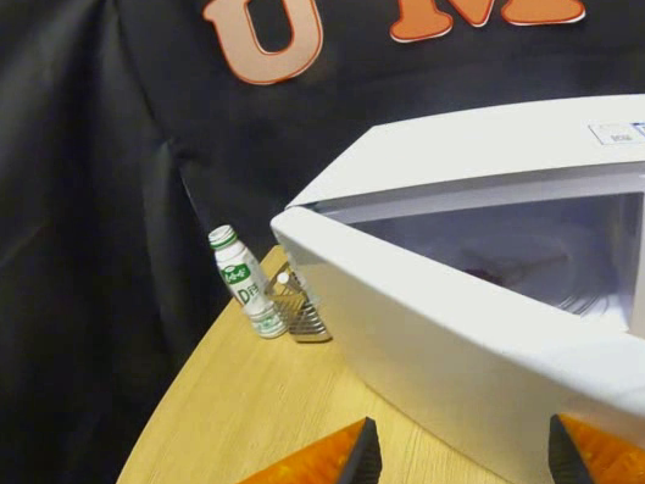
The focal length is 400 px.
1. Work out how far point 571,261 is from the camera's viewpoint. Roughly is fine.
Approximately 16 in.
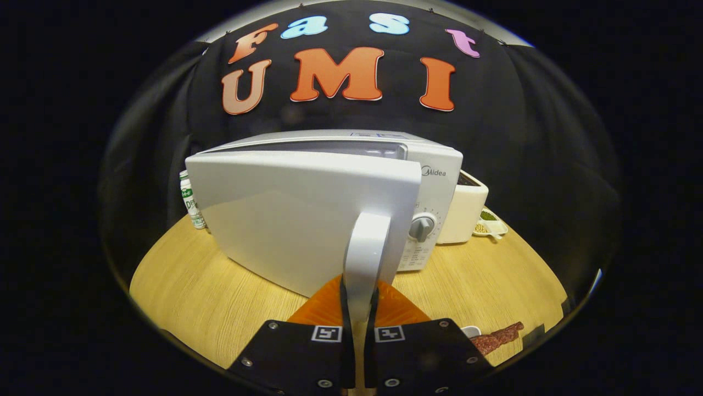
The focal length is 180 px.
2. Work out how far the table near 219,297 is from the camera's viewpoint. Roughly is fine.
Approximately 9 in.
